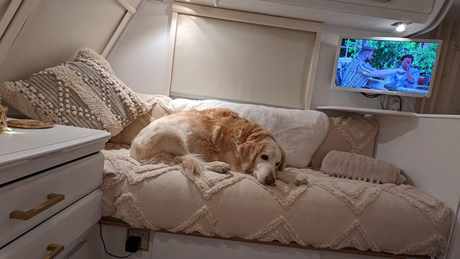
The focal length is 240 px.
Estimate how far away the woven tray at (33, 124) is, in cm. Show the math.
Opposite edges: (6, 124), (54, 124)
Real size ≈ 21.2 cm
Size in pixels = 54 - 6 = 48 px
Depth = focal length * real size / size in pixels = 240 * 21.2 / 48 = 106.0 cm
